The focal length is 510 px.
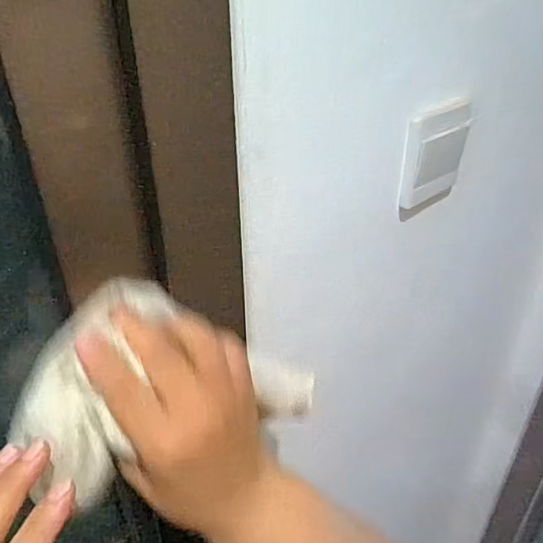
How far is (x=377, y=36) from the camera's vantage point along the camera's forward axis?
1014 mm

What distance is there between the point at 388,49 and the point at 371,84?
3.12 inches

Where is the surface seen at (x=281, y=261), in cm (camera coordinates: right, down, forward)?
(2.7, -3.0, 125.5)

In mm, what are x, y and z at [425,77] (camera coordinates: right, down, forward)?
(316, -397, 1001)

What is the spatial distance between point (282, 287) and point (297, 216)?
0.202 metres

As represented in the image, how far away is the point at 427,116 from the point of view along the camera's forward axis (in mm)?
427

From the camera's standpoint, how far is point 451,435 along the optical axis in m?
1.215

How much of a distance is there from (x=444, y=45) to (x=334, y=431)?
941 mm

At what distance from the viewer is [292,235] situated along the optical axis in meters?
1.255

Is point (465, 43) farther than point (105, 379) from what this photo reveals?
Yes

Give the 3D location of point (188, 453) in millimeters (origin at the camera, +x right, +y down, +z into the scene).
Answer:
(-44, 98, 284)

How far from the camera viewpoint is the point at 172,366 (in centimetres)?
30.0

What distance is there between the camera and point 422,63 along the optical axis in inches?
39.03

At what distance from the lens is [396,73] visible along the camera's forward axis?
1046 millimetres

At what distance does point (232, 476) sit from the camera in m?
0.302

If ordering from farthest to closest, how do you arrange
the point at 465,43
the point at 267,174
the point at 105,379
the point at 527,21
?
the point at 267,174 > the point at 465,43 > the point at 527,21 > the point at 105,379

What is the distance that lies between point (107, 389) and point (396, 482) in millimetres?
1220

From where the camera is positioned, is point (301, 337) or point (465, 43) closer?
point (465, 43)

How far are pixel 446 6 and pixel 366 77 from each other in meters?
0.207

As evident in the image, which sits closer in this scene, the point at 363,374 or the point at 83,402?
the point at 83,402

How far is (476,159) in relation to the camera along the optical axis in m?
0.978

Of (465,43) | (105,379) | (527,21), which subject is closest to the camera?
(105,379)

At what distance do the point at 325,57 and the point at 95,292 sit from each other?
2.946 ft
